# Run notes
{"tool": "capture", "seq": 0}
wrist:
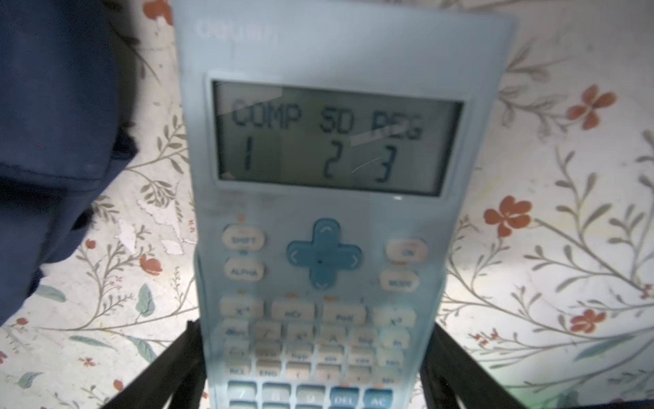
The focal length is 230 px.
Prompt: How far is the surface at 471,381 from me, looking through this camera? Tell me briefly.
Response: I'd say 7.0 cm.

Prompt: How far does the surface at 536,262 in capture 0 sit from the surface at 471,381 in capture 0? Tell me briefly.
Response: 7.5 cm or so.

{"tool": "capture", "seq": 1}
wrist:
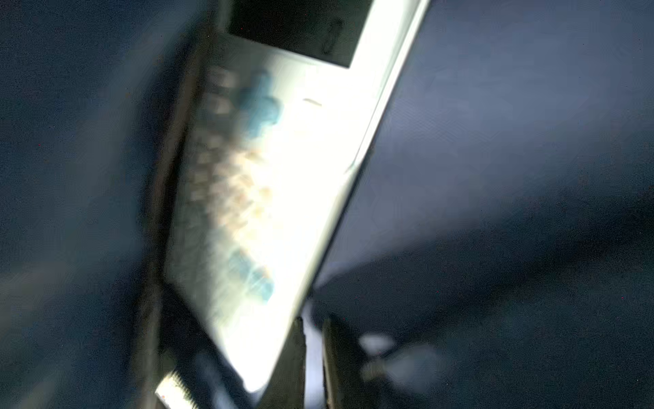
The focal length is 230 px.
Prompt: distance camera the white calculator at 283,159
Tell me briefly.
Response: Approximately 8.2 cm.

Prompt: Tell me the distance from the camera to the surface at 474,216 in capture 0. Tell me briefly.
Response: Close to 10.4 cm.

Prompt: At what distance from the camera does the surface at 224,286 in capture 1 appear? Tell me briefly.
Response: Maybe 10.5 cm.

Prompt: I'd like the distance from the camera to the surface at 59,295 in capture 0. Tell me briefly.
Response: Looks like 13.6 cm.

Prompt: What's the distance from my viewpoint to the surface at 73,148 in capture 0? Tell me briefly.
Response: 7.8 cm from the camera.

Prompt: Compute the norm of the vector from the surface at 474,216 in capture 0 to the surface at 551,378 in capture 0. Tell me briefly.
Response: Looks like 11.6 cm.

